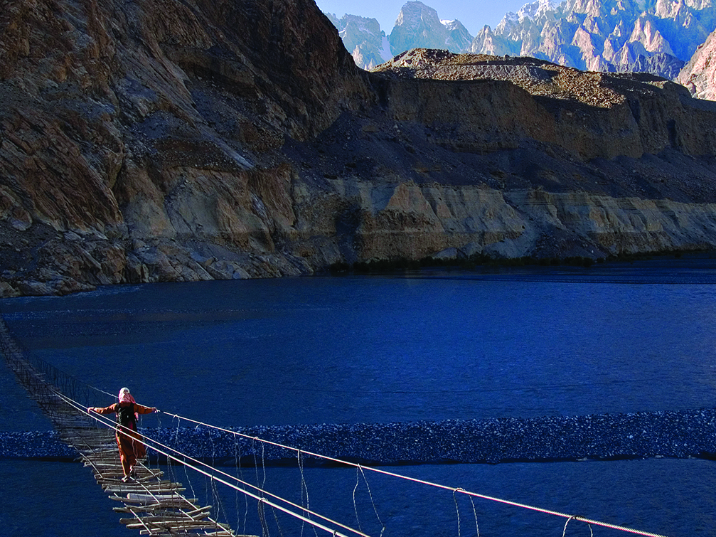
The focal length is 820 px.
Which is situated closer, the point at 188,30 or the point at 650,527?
the point at 650,527

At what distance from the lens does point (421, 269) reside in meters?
68.7

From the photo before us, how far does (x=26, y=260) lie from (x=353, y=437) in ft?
107

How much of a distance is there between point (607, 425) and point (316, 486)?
6.21m

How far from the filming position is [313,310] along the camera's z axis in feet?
127

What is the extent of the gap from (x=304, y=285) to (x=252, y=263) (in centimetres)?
685

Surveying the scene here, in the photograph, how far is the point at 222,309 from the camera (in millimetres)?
38879

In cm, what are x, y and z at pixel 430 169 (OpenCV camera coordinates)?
(686, -933, 7728)

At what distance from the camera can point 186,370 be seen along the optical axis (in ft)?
79.2

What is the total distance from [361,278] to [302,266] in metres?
4.91

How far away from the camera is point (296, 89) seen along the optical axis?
77.3 m

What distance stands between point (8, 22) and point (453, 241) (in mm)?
37934

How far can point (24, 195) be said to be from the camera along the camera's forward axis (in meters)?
46.2

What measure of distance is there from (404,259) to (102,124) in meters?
26.4

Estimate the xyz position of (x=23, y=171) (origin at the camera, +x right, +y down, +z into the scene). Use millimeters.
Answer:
(-18281, -5340, 46686)

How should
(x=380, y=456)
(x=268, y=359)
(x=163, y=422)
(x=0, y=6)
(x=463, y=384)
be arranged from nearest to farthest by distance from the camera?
(x=380, y=456) → (x=163, y=422) → (x=463, y=384) → (x=268, y=359) → (x=0, y=6)

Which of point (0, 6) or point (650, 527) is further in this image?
point (0, 6)

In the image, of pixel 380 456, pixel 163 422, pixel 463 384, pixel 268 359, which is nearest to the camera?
pixel 380 456

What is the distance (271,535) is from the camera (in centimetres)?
1212

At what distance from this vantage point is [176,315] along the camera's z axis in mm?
36306

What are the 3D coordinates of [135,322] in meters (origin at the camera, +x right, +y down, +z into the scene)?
(-8.89, 2.15, 33.98)

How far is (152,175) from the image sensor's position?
54.8 meters
